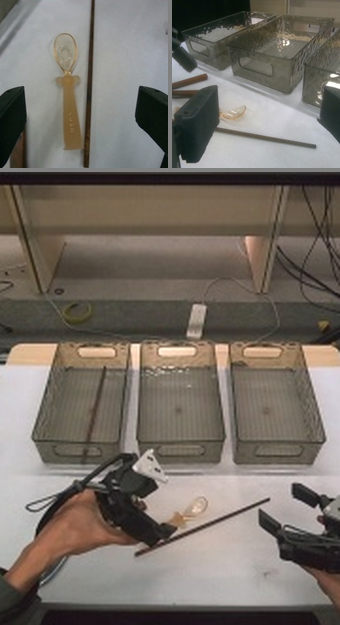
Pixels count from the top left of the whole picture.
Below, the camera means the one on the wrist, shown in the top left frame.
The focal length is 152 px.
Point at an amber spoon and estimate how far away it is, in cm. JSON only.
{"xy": [68, 92], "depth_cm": 16.8}
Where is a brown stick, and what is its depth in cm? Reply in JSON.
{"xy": [89, 84], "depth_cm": 18.3}
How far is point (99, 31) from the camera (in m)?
0.205
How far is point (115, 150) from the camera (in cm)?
16.5
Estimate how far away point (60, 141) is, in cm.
16.3
